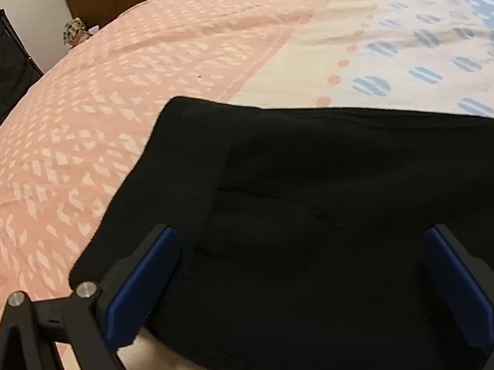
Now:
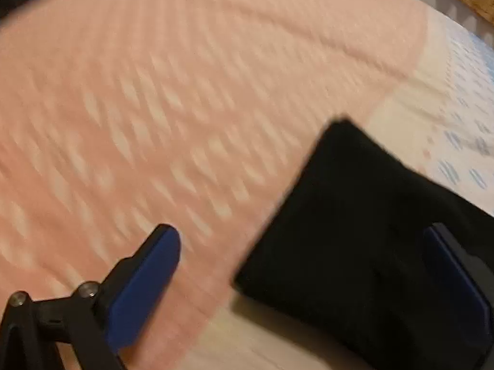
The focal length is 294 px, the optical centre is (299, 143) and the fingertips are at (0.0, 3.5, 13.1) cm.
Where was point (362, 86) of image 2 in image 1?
[249, 50]
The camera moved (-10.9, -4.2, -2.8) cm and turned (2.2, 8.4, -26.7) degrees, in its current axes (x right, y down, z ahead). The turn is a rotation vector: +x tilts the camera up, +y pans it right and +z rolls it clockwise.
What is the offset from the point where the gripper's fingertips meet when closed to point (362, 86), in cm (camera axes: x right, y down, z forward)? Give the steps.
Match in image 1: (249, 50)
Lens distortion: small
Without the rotation = (249, 50) rotated by (-2.2, -8.4, 26.7) degrees = (252, 37)
Shift in x = 252 - 362 = -110 px
Pixels from centre = 252 - 299 = -47 px
Depth = (focal length · move right - pixels from centre · move ahead) / shift = (294 · (-10.9) - (-47) · (-2.8)) / (-110) = (-3204.6 - 131.6) / (-110) = -3336.2 / (-110) = 30.3 cm
Right of the camera ≈ 6.7 cm
Down from the camera ≈ -6.0 cm
From the fingertips = (right, down, depth) - fingertips = (6.7, -6.0, 30.3) - (0.0, 3.5, 13.1) = (6.7, -9.5, 17.2) cm
Would closing now pinch that exact spot? no
